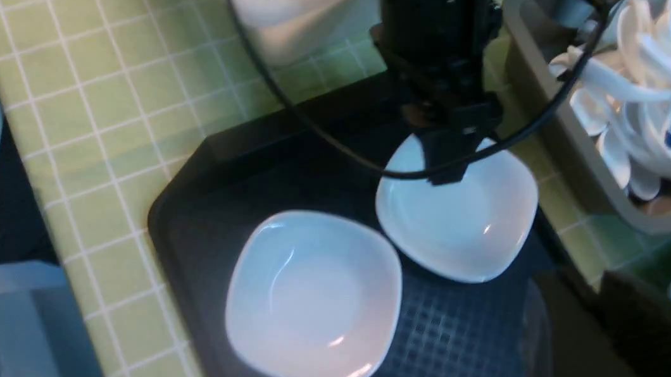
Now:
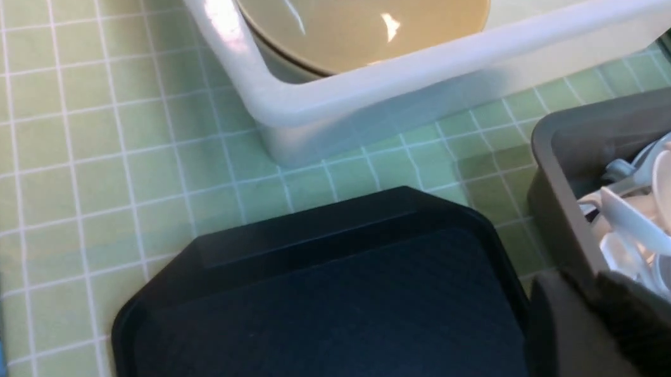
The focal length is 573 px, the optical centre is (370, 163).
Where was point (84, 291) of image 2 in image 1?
[115, 196]
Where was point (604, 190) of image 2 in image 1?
[571, 50]
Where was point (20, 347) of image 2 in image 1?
[70, 247]
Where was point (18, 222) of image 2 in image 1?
[43, 144]
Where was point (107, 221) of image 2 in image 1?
[123, 134]
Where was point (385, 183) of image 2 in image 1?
[371, 70]
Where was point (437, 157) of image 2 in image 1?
hidden
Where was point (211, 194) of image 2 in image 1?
[212, 99]
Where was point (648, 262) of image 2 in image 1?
[617, 110]
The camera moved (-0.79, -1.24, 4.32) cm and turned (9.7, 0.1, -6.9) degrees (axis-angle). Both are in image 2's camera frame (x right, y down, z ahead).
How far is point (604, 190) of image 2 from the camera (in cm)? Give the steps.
In image 1: (571, 50)
Lens distortion: small
Without the rotation = (571, 50) rotated by (-9.7, -0.1, 6.9) degrees = (573, 173)
Disparity in x = 573 - 604 = -31 px
Pixels from centre = 573 - 370 = 203 px
Depth = (focal length * move right - pixels from centre * move ahead) / disparity = (573 * (-0.79) - 203 * 4.32) / (-31) = (-452.67 - 876.96) / (-31) = -1329.63 / (-31) = 42.9 cm
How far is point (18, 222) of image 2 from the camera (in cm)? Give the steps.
In image 1: (43, 144)
Lens distortion: small
Without the rotation = (43, 144) rotated by (-9.7, -0.1, 6.9) degrees = (40, 202)
Disparity in x = 40 - 18 = 22 px
Pixels from centre = 40 - 370 = -330 px
Depth = (focal length * move right - pixels from centre * move ahead) / disparity = (573 * (-0.79) - (-330) * 4.32) / 22 = (-452.67 - (-1425.6)) / 22 = 972.93 / 22 = 44.2 cm
